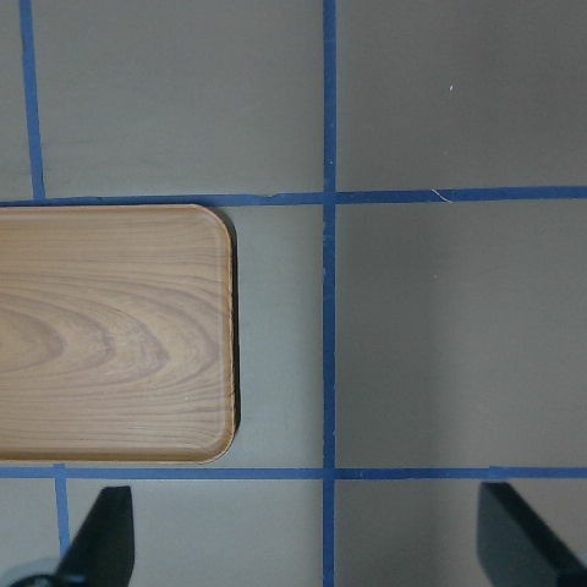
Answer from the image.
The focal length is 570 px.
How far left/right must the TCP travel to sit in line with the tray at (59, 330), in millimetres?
Left 187 mm.
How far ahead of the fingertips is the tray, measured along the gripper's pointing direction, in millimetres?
Approximately 330 mm.
